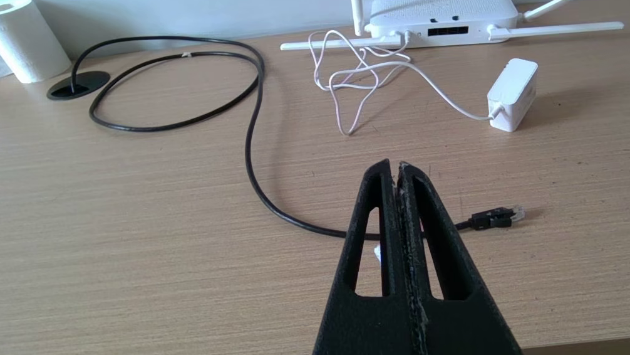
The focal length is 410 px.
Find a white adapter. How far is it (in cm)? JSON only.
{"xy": [514, 94], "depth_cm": 39.2}
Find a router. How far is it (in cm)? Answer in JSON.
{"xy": [443, 16], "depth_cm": 56.4}
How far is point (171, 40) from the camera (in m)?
0.679
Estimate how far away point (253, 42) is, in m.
0.656
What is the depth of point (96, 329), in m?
0.296
